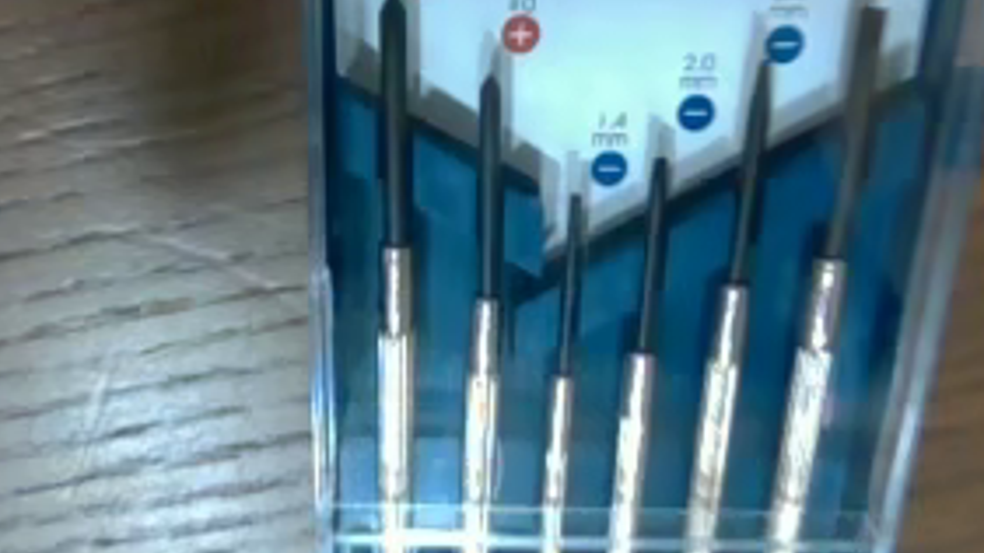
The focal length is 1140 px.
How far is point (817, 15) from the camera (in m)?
0.126
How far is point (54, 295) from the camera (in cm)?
14.6
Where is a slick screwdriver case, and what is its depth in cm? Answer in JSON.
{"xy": [632, 295], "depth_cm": 13.7}
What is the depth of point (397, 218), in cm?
13.3
